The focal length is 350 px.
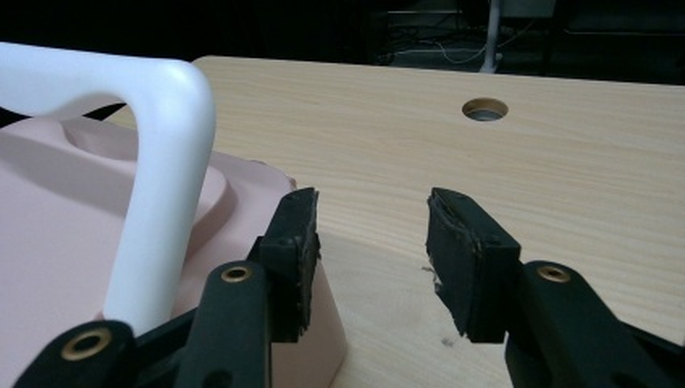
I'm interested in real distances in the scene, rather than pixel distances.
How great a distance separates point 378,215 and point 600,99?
28.3cm

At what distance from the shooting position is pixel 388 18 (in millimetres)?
2075

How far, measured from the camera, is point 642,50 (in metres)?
1.514

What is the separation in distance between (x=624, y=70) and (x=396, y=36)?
3.648ft

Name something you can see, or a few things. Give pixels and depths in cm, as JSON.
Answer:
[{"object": "white handle", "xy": [162, 160], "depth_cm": 9.9}]

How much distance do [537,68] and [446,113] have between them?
143.4 cm

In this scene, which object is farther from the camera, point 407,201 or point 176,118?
point 407,201

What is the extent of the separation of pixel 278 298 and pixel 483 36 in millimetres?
2101

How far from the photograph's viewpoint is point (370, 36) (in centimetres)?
181.2

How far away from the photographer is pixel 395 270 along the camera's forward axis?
27.4cm

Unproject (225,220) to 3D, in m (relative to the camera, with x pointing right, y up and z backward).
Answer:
(-0.044, -0.010, -0.134)

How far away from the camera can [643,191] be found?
285 mm

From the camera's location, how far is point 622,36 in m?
0.930

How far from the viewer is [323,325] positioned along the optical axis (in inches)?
7.78

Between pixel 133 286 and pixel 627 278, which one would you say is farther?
pixel 627 278

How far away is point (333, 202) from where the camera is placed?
33.7 cm

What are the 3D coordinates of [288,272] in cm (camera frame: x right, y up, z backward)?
(-1.1, -1.6, -7.3)

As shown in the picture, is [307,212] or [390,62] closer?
[307,212]
